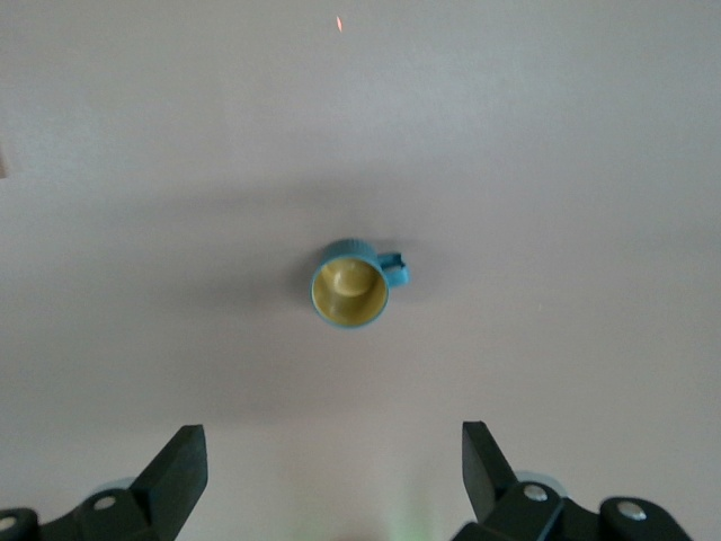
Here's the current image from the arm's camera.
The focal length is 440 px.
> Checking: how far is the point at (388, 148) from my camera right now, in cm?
51.1 cm
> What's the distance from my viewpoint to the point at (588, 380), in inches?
23.5 in
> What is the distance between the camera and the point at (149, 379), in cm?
59.3 cm
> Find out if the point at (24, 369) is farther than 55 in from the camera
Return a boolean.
false
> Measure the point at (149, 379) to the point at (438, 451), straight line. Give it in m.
0.419 m
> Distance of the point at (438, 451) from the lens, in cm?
62.7 cm
